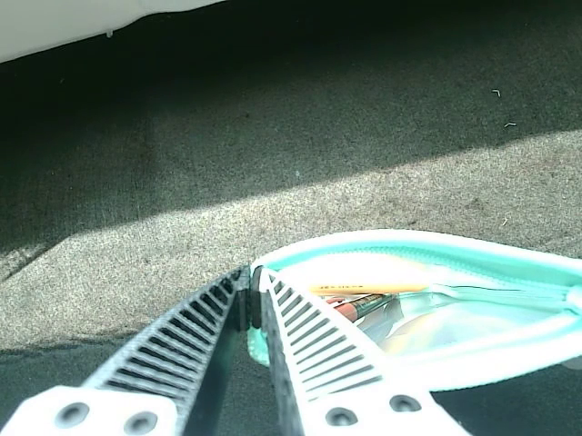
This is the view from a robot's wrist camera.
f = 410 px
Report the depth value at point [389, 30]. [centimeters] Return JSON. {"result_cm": 27.8}
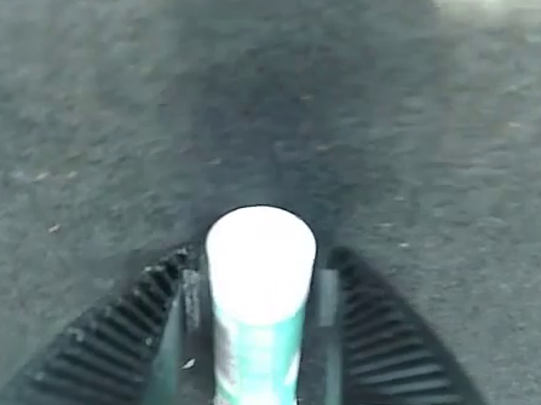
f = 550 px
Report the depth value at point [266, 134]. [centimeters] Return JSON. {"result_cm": 10.8}
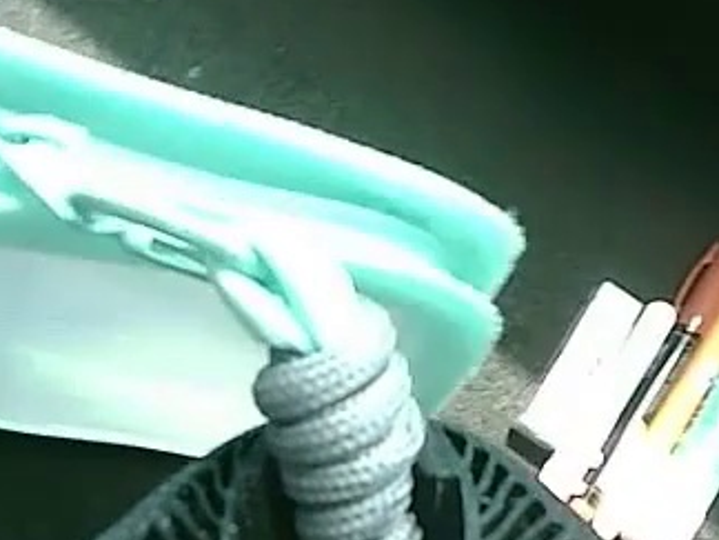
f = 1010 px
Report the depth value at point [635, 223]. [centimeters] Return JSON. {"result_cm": 38.7}
